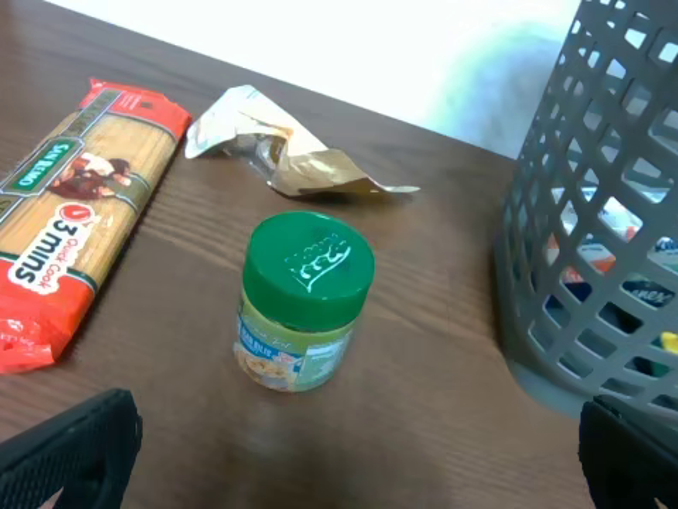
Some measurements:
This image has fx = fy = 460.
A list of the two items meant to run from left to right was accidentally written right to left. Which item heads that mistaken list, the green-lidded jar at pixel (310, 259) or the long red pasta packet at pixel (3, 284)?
the green-lidded jar
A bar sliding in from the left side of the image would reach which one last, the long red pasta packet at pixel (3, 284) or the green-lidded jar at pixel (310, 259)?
the green-lidded jar
